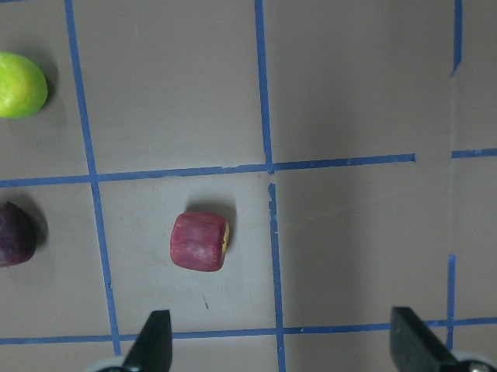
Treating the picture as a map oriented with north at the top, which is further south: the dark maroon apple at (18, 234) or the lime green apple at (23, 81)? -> the dark maroon apple
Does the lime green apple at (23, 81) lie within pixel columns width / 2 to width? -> no
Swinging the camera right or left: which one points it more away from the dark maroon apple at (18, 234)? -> right
